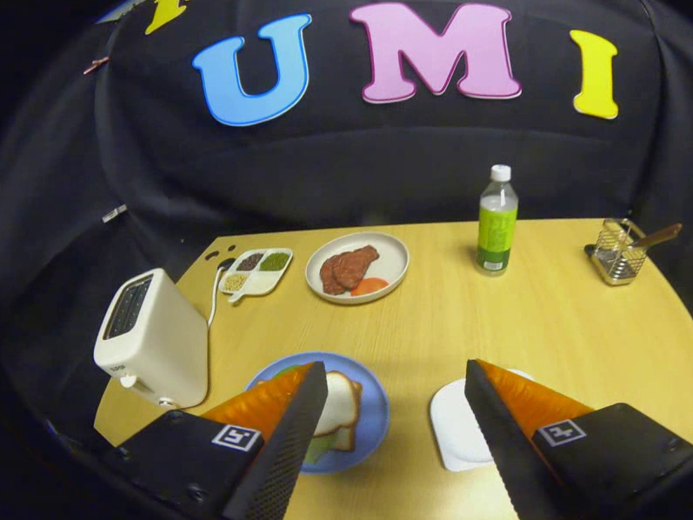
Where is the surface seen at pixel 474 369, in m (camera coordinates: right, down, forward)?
(0.062, 0.065, 0.125)

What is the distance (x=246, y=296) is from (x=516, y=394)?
558mm

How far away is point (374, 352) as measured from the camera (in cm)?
39.8

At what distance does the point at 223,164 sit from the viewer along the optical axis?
0.713 m

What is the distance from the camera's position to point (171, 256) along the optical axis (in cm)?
95.1

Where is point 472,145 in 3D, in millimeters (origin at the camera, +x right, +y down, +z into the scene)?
(280, -307, 563)

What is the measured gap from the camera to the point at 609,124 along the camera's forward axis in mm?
409

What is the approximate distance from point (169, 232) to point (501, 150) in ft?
3.588

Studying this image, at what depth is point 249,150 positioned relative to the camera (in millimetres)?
672

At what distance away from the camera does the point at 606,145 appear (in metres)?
0.452

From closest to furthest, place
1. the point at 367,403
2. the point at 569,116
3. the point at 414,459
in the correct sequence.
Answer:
the point at 414,459
the point at 367,403
the point at 569,116

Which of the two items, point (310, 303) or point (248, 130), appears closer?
point (310, 303)

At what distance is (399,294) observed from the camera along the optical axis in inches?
19.31

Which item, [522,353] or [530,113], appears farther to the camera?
[530,113]

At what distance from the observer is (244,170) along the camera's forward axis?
0.718 metres

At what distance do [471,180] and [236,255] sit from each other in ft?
2.115

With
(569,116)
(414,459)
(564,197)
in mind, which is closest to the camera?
(414,459)

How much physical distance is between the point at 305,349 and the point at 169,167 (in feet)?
2.542

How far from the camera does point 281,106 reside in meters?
0.576

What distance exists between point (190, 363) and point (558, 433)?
1.515 ft

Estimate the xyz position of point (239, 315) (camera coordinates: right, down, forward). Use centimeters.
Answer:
(-21.5, 12.3, 52.9)

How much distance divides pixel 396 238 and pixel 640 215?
80.3 cm

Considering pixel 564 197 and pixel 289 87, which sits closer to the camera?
pixel 289 87
